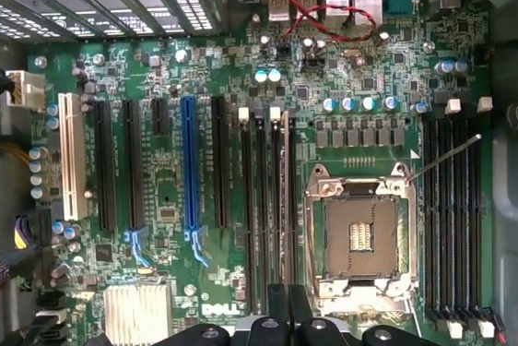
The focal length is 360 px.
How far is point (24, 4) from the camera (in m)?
0.19
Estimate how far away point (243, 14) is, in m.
0.25
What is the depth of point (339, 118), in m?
0.25
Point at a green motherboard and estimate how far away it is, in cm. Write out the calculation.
Position in the image: (281, 112)
Edges: (86, 190), (490, 182)
Span in pixels = √((490 - 86)² + (190 - 182)²) = 404 px
Physical span ≈ 28.1 cm
Distance = focal length · physical span / span in pixels = 360 · 28.1 / 404 = 25.0 cm
